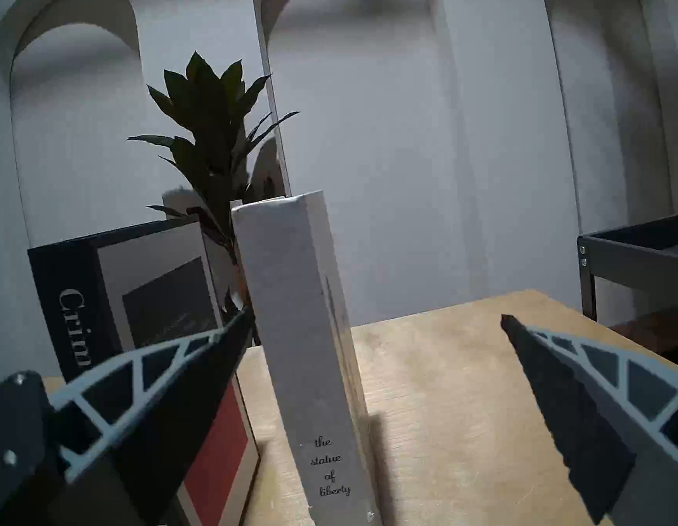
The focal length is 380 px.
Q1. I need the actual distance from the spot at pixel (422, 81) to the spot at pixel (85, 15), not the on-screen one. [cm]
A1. Close to 162.6 cm.

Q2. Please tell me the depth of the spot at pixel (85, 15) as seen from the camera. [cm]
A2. Roughly 153.9 cm.

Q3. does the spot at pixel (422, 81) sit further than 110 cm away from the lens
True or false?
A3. True

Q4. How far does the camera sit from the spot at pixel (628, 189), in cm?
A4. I'd estimate 176.6 cm.

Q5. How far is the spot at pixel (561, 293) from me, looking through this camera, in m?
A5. Around 1.661 m.

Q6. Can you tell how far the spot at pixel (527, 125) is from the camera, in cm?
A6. That's 151.4 cm.

